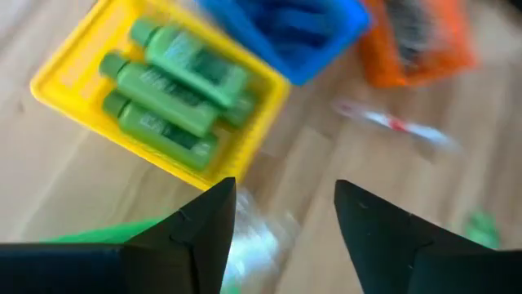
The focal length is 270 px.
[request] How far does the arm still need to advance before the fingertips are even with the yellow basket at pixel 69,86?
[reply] 3.0 in ahead.
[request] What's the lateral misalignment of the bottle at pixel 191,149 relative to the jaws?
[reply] For the bottle at pixel 191,149: 2.3 in left.
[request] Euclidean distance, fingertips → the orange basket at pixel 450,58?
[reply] approx 10.0 in
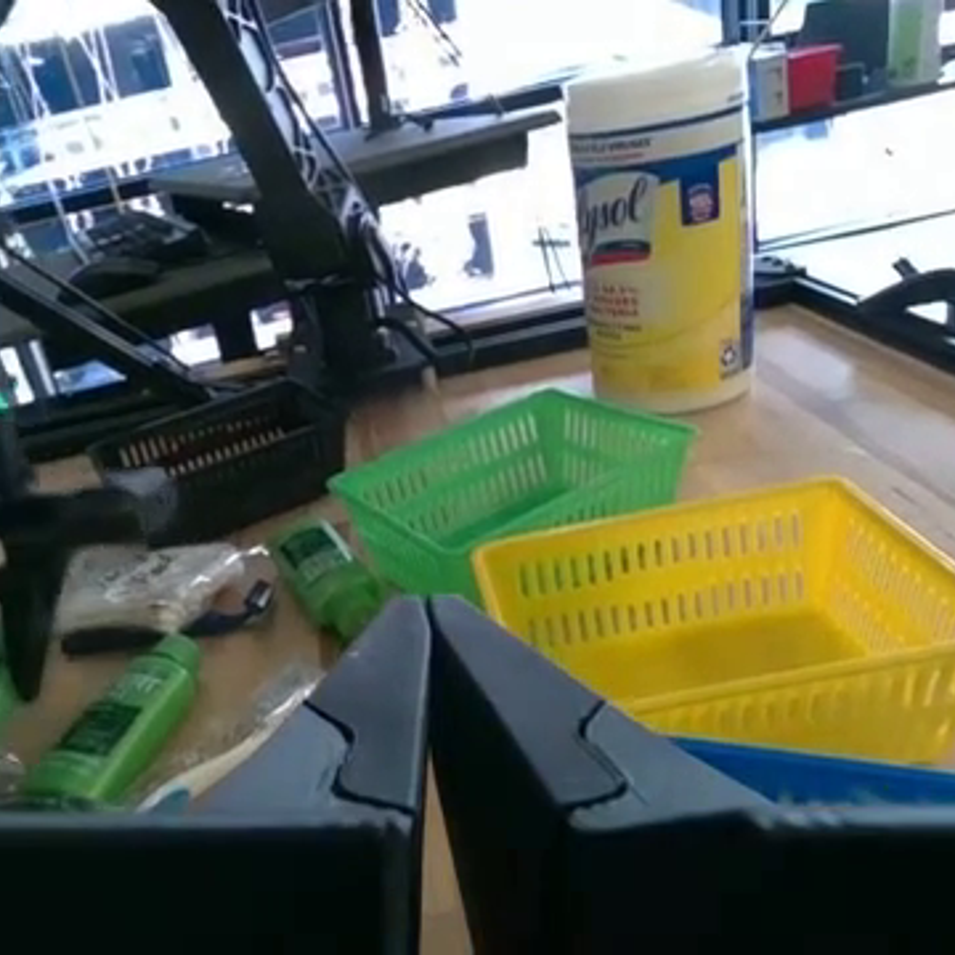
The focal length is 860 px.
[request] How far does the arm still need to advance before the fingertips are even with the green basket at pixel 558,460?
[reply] 14.7 in ahead.
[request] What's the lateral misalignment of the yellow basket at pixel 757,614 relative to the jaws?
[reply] For the yellow basket at pixel 757,614: 6.1 in right.
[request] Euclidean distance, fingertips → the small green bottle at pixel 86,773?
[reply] approx 10.5 in
